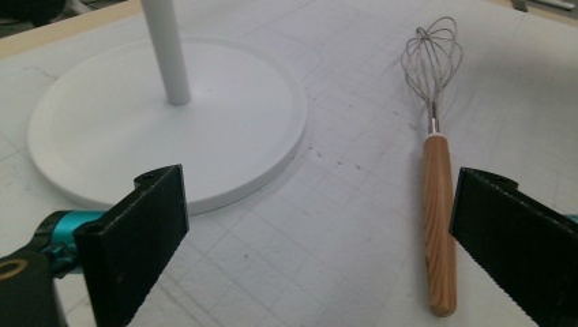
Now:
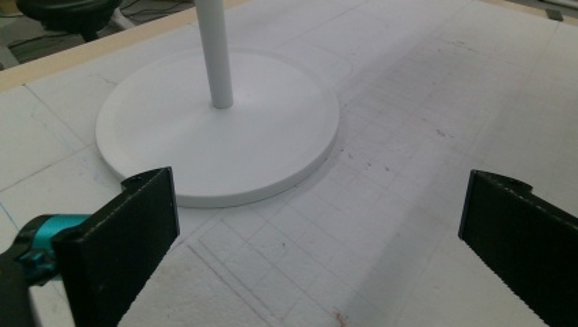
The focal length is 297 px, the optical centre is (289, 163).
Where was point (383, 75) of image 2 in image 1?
[354, 66]
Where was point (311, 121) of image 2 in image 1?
[277, 118]
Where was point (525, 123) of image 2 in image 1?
[495, 115]
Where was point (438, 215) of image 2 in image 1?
[411, 216]
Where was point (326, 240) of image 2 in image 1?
[293, 249]
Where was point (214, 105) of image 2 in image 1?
[169, 102]
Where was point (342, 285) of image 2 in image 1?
[310, 299]
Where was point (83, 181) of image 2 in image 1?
[12, 193]
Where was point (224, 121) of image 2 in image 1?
[180, 120]
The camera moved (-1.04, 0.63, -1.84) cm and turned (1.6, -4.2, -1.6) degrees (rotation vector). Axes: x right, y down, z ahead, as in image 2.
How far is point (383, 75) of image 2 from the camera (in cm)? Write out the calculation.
In image 1: (354, 66)
Lens distortion: small
Without the rotation = (354, 66) rotated by (-1.6, 4.2, 1.6) degrees = (379, 75)
Shift in x = 379 − 383 = -4 px, too small to triangulate
Depth ≈ 33.1 cm
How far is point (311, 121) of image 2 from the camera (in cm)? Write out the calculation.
In image 1: (277, 118)
Lens distortion: small
Without the rotation = (277, 118) rotated by (-1.6, 4.2, 1.6) degrees = (300, 126)
Shift in x = 300 − 311 = -11 px
Pixels from centre = 300 − 289 = 11 px
Depth = (focal length × move right − pixels from centre × move ahead) ÷ shift = (297 × (-1.04) − 11 × (-1.84)) ÷ (-11) = (-308.88 − (-20.24)) ÷ (-11) = -288.64 ÷ (-11) = 26.2 cm
